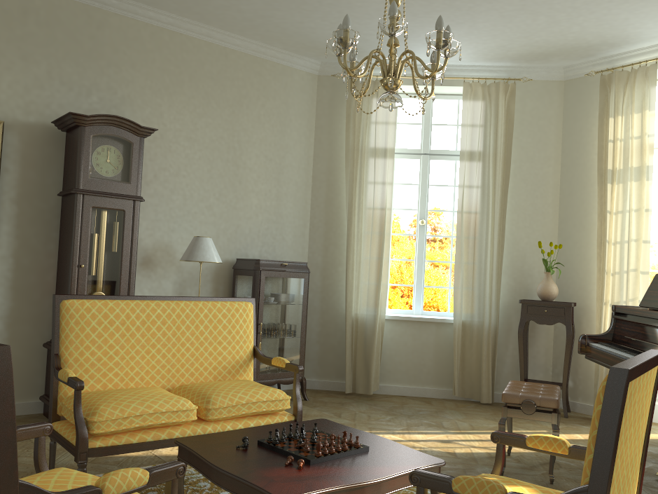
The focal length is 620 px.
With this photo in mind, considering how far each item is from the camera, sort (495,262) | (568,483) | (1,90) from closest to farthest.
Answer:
(568,483) < (1,90) < (495,262)

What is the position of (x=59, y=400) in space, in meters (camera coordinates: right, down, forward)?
(-1.48, 0.84, 3.42)

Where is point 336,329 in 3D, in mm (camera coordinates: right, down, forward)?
(82, 911, 6834)

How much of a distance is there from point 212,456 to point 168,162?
12.5 ft

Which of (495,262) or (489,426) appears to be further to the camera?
(495,262)

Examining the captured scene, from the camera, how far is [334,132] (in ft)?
22.8

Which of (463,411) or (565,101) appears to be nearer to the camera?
(463,411)

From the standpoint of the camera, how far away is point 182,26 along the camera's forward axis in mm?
5916

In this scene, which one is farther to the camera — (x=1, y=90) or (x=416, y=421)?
(x=416, y=421)

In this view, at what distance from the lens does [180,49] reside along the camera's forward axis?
596 cm

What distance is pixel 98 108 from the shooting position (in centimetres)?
548

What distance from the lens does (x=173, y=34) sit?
5.91m

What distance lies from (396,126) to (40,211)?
3907 mm

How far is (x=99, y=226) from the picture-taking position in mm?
4994

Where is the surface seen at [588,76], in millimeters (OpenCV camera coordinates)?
(2711, -1777, 6476)

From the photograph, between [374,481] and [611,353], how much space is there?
266 cm

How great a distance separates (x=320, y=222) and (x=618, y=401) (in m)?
5.42

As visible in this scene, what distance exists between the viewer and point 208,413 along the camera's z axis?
343 centimetres

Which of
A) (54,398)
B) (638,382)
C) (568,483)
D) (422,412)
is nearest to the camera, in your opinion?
(638,382)

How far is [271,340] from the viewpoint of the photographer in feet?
19.5

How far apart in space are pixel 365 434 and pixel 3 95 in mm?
3999

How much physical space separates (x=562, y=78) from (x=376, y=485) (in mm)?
5557

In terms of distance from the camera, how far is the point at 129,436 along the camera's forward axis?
10.3ft
